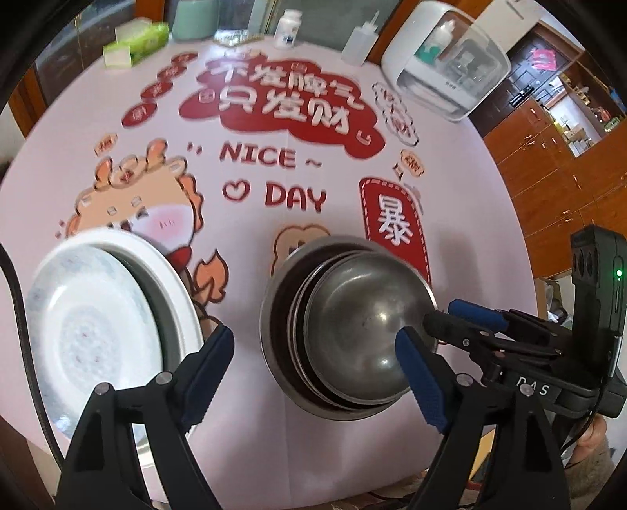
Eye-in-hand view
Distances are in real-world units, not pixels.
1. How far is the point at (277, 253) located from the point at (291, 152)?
around 13.8 cm
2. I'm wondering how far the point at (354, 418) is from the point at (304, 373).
around 5.9 cm
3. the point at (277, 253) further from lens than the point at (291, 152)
no
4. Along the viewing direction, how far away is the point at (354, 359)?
around 15.6 cm
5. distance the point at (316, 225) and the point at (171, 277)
around 15.5 cm
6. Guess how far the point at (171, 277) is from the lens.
around 17.6 cm
